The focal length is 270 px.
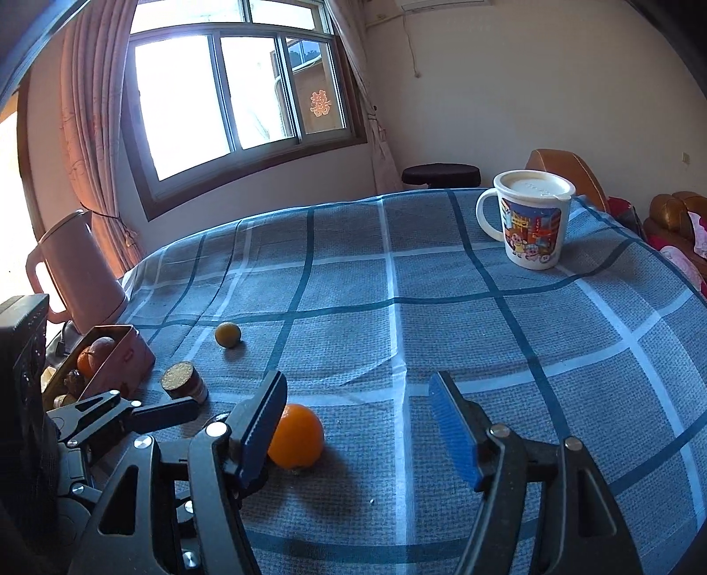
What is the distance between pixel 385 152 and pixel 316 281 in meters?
2.204

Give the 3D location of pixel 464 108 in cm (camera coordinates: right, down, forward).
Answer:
(89.0, -162.5, 167.7)

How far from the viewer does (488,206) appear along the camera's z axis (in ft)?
0.987

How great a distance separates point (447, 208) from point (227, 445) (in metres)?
0.365

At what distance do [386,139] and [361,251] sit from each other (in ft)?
7.705

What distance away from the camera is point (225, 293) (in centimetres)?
33.8

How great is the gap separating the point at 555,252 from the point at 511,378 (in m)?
0.181

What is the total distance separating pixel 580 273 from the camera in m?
0.224

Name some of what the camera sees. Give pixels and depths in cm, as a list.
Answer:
- glossy orange tangerine (296, 436): 13.2 cm

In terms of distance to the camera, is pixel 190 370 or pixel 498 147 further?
pixel 498 147

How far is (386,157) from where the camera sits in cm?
210.1

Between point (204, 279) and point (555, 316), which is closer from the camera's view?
point (555, 316)

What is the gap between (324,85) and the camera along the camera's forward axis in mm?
1662

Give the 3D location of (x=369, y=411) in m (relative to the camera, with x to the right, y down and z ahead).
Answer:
(0.009, 0.070, 0.168)

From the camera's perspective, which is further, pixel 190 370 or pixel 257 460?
pixel 190 370

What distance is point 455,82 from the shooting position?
1565 millimetres

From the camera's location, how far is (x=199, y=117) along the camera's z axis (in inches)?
39.90

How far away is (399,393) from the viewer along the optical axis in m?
0.172
